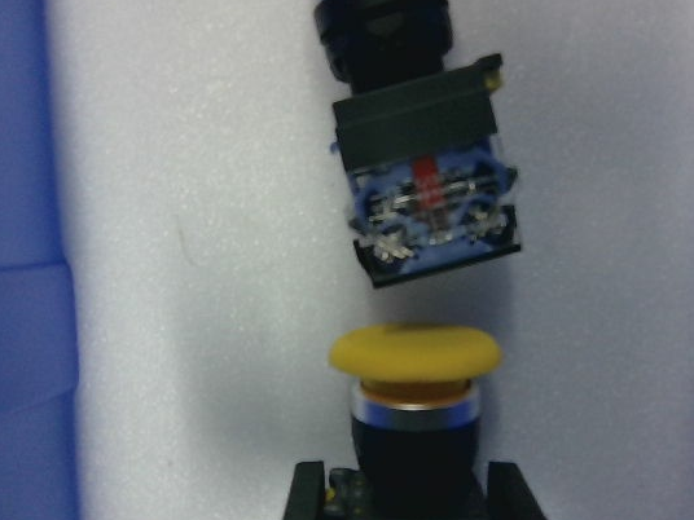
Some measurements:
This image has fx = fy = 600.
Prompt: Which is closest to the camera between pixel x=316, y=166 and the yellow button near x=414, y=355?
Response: the yellow button near x=414, y=355

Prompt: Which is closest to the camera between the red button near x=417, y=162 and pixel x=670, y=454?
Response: the red button near x=417, y=162

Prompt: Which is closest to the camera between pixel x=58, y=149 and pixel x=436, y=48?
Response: pixel x=436, y=48

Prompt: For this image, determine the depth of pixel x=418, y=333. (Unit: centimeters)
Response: 14.1 cm

